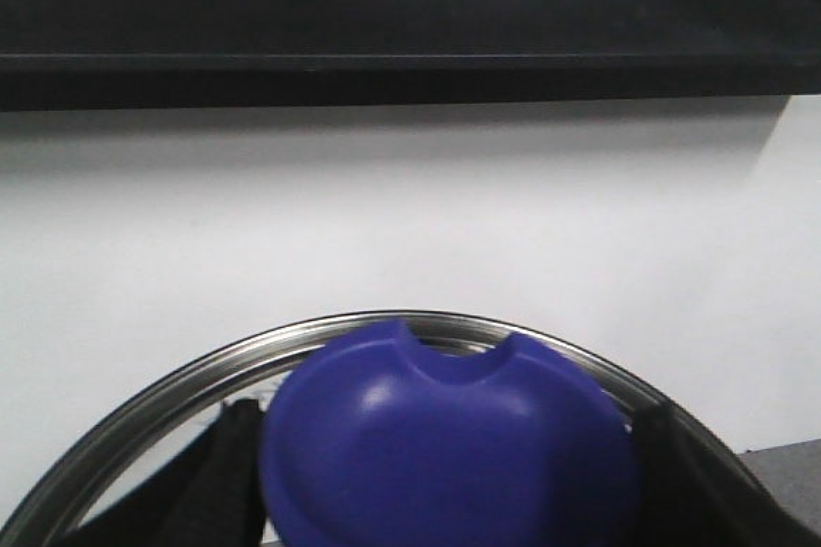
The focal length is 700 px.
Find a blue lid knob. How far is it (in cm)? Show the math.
Position in the image: (449, 489)
Endpoints: (262, 456), (637, 497)
Size in pixels = sqrt((637 - 262)^2 + (497 - 456)^2) = 377 px
Actual size: about 5.7 cm
Depth = focal length * actual size / size in pixels = 700 * 5.7 / 377 = 10.6 cm
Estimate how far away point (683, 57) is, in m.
0.347
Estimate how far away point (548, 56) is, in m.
0.324
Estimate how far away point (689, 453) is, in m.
0.098
